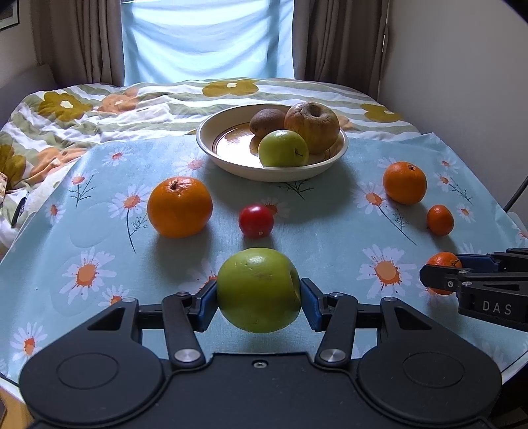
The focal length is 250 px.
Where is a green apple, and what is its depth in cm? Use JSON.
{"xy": [257, 283], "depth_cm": 12.2}
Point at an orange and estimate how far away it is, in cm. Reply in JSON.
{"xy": [180, 203], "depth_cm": 20.1}
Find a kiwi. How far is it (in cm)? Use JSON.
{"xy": [266, 121], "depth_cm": 32.2}
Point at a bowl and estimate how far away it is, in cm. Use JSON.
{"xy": [224, 136], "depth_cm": 34.6}
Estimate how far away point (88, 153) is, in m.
0.34
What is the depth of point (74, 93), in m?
0.93
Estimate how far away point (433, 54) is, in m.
0.70
